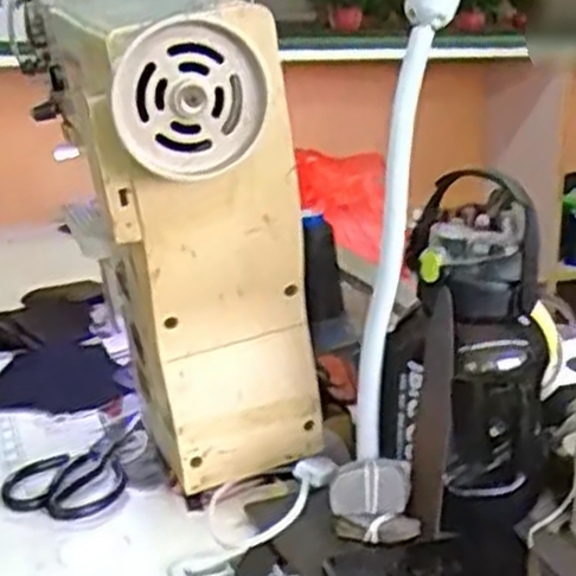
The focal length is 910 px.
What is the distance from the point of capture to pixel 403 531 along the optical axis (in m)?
0.716

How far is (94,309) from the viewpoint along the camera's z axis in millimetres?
1240

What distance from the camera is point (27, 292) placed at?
4.645 ft

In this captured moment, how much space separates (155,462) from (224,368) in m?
0.154

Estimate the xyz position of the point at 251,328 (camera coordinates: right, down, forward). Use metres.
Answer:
(-0.031, 0.034, 0.772)

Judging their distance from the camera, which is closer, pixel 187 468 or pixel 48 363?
pixel 187 468

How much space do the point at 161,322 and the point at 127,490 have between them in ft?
0.549

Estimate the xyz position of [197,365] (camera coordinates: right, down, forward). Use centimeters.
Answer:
(-7.6, 6.4, 76.0)

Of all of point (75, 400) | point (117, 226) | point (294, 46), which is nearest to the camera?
point (117, 226)

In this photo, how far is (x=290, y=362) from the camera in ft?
2.577

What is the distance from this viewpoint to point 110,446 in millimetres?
873

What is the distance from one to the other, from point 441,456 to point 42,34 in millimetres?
660

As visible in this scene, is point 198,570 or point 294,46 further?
point 294,46

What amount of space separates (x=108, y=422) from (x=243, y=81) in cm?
42.9

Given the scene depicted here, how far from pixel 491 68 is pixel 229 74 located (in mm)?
1903

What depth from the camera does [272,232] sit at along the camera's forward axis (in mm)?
739

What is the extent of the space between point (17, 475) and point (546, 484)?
46.7 cm

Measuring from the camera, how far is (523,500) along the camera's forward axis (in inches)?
30.32

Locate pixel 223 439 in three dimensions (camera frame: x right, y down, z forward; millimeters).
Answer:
(-55, 128, 782)

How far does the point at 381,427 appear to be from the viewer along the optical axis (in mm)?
742

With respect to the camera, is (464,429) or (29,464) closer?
(464,429)

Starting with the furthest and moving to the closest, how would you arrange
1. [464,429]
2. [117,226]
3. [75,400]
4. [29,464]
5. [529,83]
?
[529,83] → [75,400] → [29,464] → [464,429] → [117,226]

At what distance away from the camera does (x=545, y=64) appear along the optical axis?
7.175 feet
